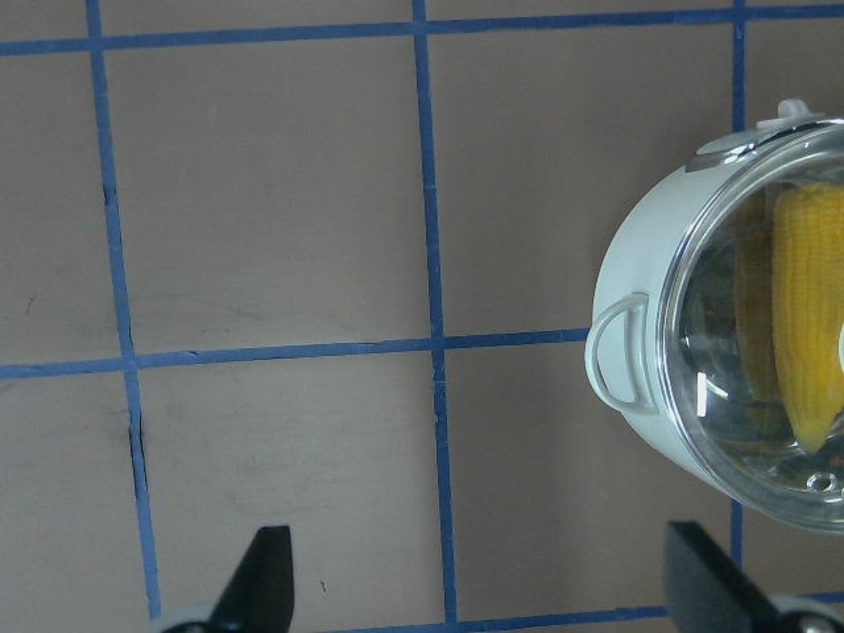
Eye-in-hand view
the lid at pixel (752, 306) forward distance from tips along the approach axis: 275 millimetres
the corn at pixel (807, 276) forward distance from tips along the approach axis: 240 millimetres
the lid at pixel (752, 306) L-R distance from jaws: right: 218 millimetres
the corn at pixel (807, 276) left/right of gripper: right
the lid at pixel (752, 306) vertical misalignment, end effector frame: up: 37 millimetres
